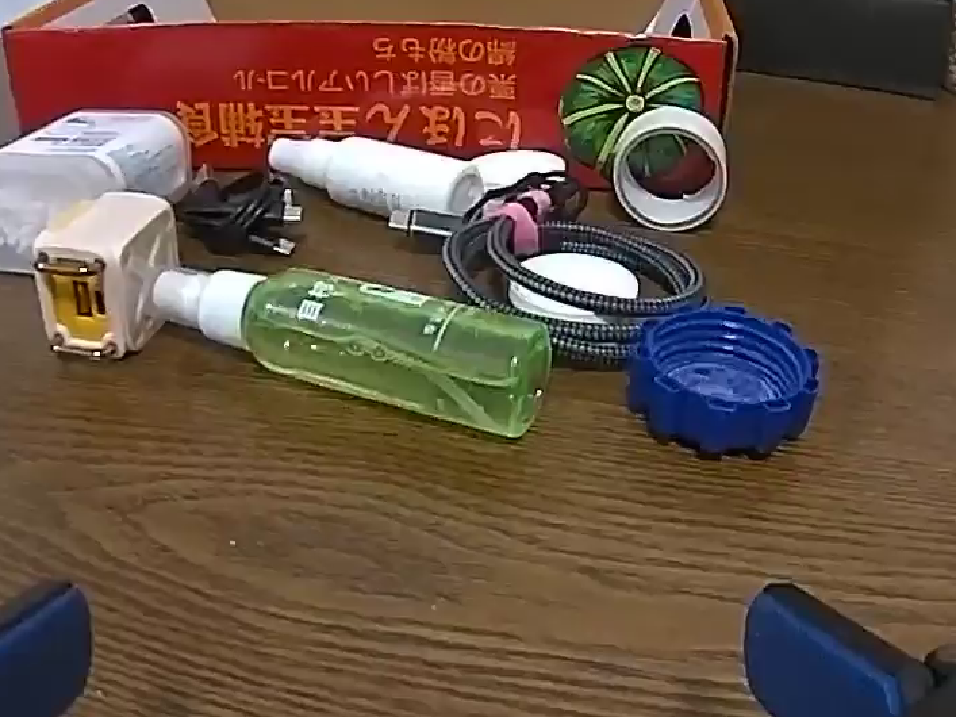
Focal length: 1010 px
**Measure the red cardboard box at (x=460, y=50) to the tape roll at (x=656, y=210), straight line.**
Roughly 10.3 cm.

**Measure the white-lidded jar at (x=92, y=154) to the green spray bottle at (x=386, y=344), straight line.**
Roughly 15.3 cm.

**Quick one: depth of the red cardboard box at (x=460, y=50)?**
Roughly 39.8 cm.

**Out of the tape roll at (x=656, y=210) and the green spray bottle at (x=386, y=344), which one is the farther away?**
The tape roll.

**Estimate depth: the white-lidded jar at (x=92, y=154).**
Roughly 35.1 cm.

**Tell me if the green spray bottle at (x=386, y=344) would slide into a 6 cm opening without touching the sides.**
Yes.

